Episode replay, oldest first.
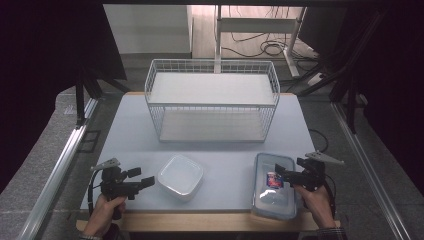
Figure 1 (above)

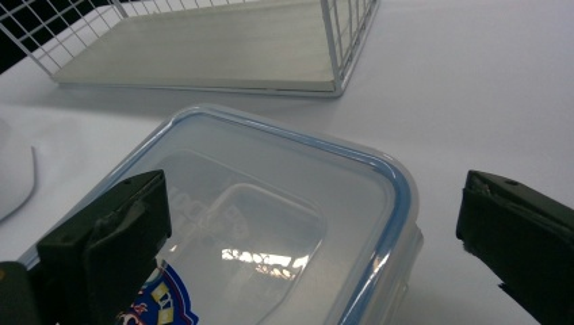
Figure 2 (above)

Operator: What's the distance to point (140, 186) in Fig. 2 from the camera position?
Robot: 7.8 cm
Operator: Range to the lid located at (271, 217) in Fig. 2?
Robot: 17.7 cm
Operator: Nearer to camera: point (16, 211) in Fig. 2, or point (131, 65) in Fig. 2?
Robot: point (16, 211) in Fig. 2
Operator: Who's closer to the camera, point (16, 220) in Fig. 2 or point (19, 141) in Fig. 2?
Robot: point (16, 220) in Fig. 2
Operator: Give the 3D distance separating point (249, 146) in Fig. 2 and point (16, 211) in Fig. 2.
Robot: 21.2 cm
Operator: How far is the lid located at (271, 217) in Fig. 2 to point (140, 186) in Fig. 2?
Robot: 10.7 cm
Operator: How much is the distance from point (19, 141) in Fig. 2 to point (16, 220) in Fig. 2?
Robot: 13.2 cm
